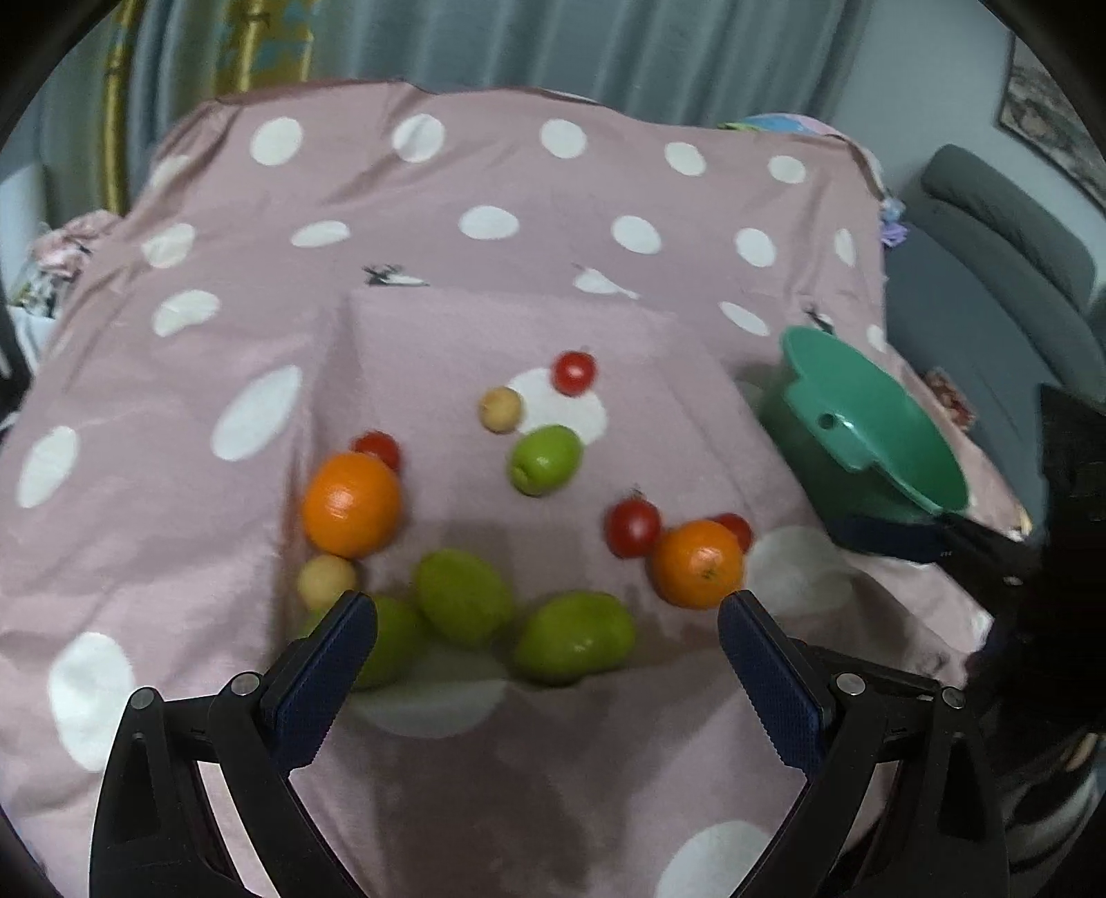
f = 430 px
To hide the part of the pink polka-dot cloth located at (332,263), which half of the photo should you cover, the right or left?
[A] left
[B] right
[A]
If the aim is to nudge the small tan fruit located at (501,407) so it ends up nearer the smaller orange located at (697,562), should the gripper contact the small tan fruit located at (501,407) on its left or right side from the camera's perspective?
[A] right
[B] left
[B]
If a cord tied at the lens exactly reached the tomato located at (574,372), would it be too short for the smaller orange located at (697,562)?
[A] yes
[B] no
[B]
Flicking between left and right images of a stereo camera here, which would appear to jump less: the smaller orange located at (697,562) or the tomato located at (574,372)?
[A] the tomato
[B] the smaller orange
[A]
